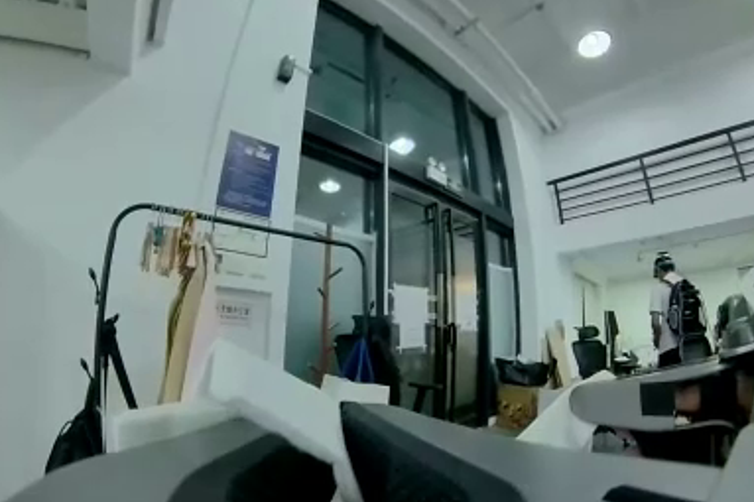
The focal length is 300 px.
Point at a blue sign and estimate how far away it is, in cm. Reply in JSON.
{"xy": [249, 174], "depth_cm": 156.0}
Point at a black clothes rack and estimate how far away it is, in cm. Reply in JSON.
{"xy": [156, 209], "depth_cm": 94.4}
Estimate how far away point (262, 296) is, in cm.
153.5
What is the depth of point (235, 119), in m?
1.559
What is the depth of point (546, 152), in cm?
491.8
